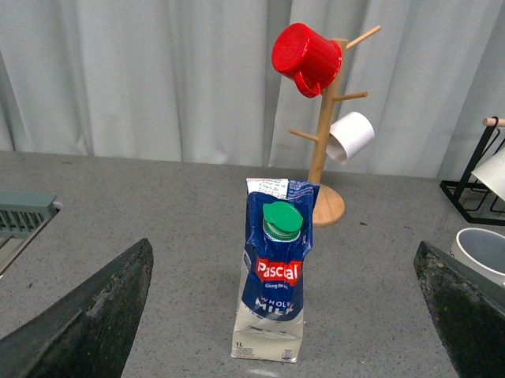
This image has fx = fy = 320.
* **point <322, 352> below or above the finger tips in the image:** below
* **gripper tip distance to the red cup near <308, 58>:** 35 centimeters
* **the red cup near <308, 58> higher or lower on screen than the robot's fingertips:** higher
